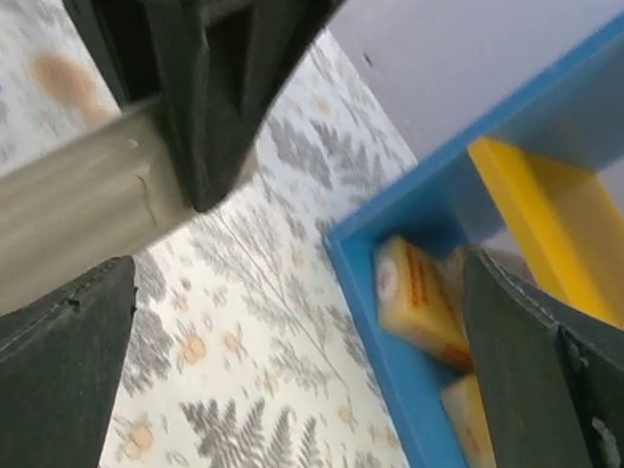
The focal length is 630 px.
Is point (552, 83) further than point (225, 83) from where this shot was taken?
Yes

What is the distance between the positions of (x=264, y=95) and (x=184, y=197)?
0.147ft

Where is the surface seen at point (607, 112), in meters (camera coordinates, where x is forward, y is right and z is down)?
(0.416, 0.198, -0.081)

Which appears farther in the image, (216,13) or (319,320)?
(319,320)

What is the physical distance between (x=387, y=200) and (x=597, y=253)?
0.14 metres

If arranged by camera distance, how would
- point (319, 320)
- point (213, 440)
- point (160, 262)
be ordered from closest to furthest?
point (213, 440), point (160, 262), point (319, 320)

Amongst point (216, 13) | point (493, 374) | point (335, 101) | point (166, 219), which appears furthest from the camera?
point (335, 101)

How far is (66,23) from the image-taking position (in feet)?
1.30

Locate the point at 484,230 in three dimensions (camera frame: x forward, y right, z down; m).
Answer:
(0.539, 0.147, -0.003)

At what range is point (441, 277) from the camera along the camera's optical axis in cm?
46.7

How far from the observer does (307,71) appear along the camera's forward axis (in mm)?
587

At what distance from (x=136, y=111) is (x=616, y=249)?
37.5 cm

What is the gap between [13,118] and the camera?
0.33 metres

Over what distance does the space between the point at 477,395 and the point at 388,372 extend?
6.3 centimetres

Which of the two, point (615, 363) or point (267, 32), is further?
point (267, 32)

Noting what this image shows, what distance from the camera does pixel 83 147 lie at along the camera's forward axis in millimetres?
189

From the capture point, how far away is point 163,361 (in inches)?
12.67

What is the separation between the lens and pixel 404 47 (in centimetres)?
66.8

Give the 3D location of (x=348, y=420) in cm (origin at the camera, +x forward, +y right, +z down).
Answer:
(39.2, 2.2, 11.4)

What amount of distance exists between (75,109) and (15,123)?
43 mm

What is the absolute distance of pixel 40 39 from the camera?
1.226 feet

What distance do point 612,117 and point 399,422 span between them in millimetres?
251

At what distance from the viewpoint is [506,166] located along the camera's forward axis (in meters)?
0.39
